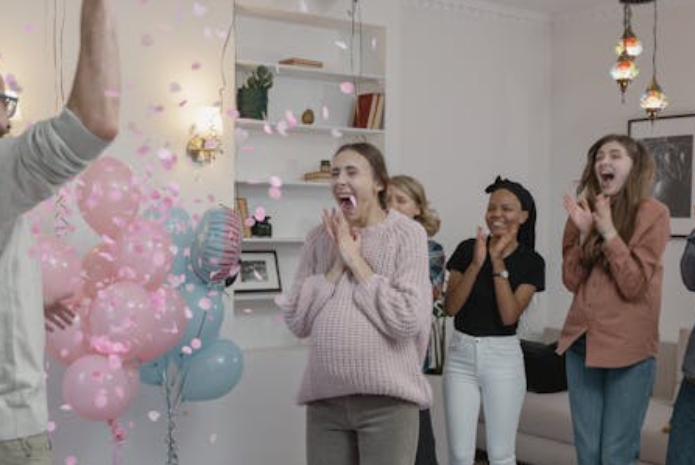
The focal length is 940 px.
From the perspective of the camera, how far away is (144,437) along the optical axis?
13.7ft

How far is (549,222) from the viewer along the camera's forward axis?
6.60 metres

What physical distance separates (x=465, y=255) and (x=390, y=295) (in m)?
1.26

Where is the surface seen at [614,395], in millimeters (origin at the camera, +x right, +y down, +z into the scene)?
(921, 562, 3253)

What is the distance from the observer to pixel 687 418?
309 centimetres

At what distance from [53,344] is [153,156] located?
57.3 inches

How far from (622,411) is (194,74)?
258 cm

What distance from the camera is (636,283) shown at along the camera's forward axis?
10.5 feet

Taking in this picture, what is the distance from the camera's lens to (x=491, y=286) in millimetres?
3404

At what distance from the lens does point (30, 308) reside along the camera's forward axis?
1552 mm

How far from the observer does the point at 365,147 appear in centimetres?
262

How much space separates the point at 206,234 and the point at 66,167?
6.60ft

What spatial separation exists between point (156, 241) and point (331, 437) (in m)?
1.18

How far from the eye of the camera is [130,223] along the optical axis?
329cm

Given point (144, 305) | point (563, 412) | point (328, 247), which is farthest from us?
point (563, 412)

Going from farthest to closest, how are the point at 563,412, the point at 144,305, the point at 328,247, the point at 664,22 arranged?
the point at 664,22, the point at 563,412, the point at 144,305, the point at 328,247

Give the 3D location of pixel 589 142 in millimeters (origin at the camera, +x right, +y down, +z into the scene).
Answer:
(1619, -597, 6359)

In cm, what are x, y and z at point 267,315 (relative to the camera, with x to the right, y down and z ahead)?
(-44, 46, 513)

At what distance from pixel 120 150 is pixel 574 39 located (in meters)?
3.48

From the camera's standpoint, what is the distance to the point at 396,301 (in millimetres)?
2368

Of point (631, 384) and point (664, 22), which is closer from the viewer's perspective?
point (631, 384)

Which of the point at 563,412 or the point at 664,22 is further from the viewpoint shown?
the point at 664,22

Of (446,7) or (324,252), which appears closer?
(324,252)
